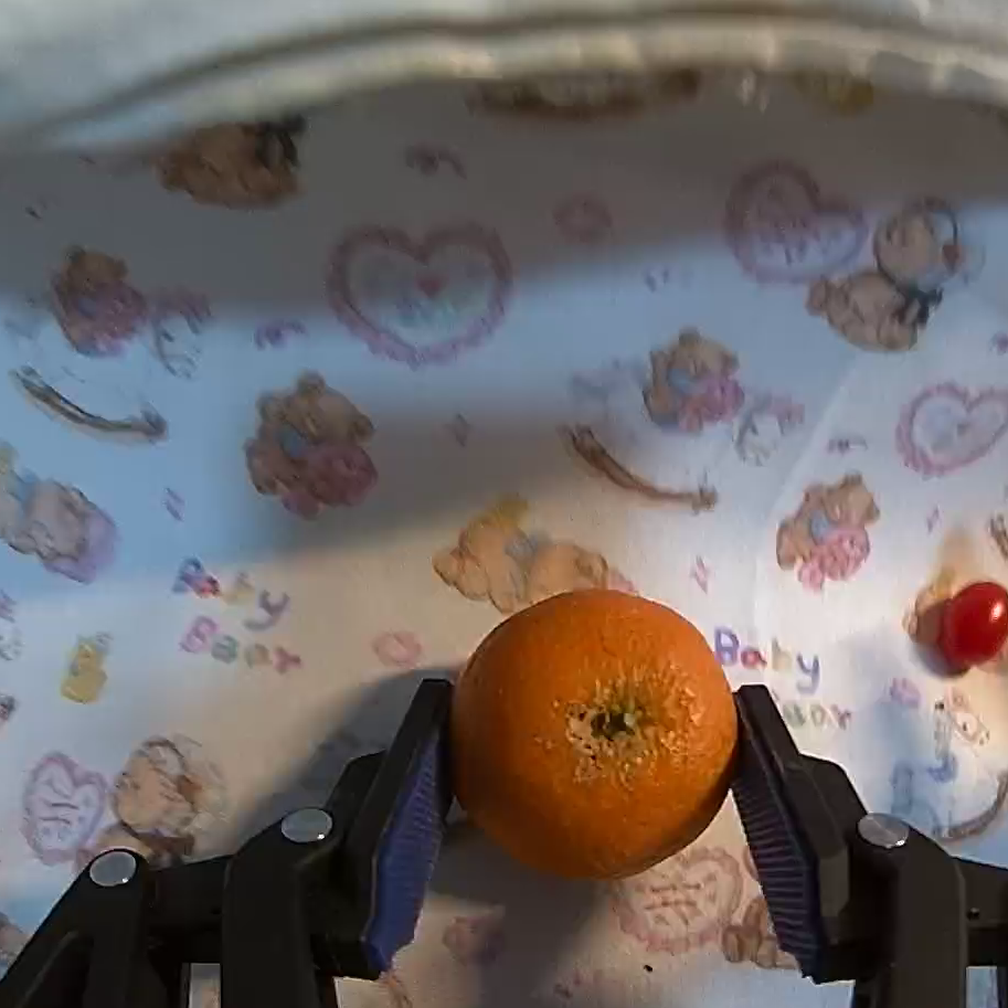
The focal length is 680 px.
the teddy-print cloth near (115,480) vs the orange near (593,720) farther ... teddy-print cloth
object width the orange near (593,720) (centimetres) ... 4.6
